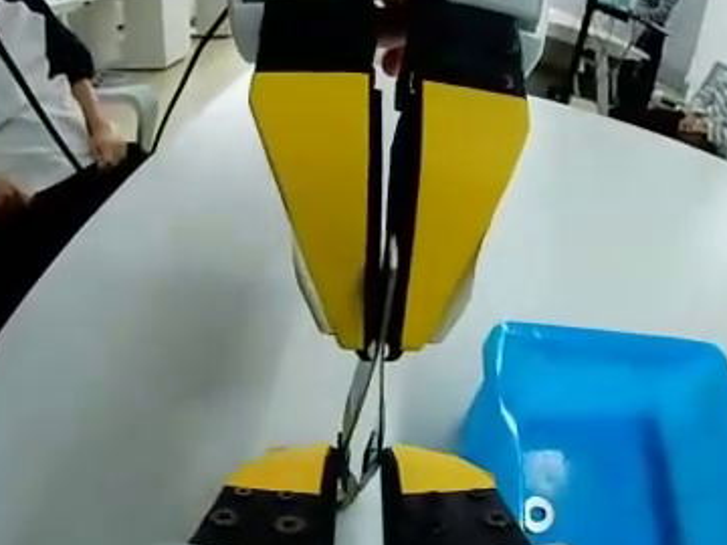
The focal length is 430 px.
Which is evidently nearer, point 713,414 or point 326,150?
point 326,150

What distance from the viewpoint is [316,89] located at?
0.069m

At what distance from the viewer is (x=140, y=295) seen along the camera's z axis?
205mm

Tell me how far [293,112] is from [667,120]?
2.172 meters

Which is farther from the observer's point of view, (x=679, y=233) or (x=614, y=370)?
(x=679, y=233)

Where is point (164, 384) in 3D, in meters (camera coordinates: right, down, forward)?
(-0.088, 0.050, 0.170)

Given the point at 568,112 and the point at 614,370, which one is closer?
the point at 614,370

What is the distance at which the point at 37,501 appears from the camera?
11.6 cm

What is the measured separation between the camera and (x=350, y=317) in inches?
3.09

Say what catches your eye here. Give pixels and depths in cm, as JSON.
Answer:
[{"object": "container", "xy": [645, 469], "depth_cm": 15.1}]

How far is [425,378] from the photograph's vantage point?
188mm

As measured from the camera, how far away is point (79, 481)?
12.8 centimetres

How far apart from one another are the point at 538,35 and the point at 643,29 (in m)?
2.245

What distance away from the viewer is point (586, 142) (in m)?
0.428

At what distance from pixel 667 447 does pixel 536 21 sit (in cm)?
19.3

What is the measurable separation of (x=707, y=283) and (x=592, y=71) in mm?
2048

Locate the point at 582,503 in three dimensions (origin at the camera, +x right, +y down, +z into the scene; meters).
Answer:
(0.090, 0.097, 0.141)

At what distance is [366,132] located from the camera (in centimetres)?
7.1
